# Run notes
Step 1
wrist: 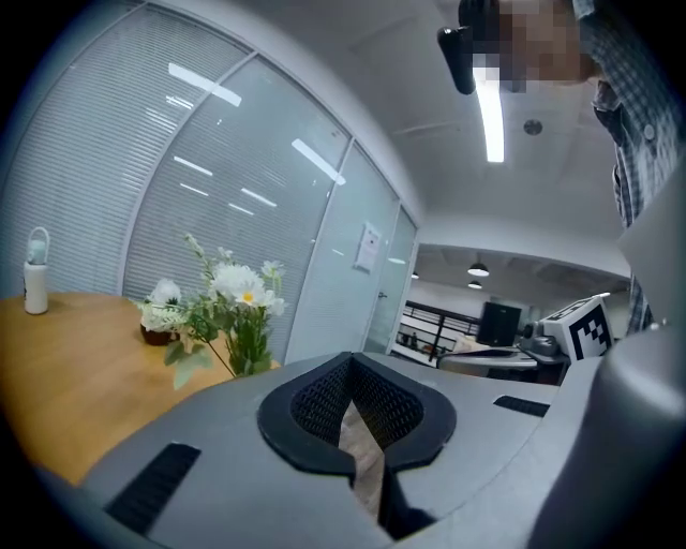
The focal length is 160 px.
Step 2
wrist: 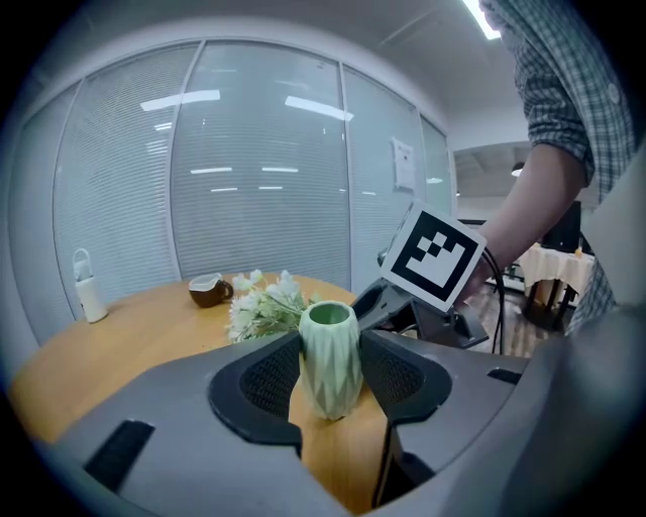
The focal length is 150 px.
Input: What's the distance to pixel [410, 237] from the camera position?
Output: 0.10 metres
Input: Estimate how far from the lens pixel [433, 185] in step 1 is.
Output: 2.85 metres
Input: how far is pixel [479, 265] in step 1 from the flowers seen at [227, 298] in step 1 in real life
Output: 4.61 metres
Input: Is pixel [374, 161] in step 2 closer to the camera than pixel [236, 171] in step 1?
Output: no
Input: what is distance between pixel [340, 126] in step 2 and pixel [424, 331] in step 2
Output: 1.26 metres
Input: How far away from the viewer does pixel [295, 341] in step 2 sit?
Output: 0.09 metres
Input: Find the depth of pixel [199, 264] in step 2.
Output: 0.67 metres
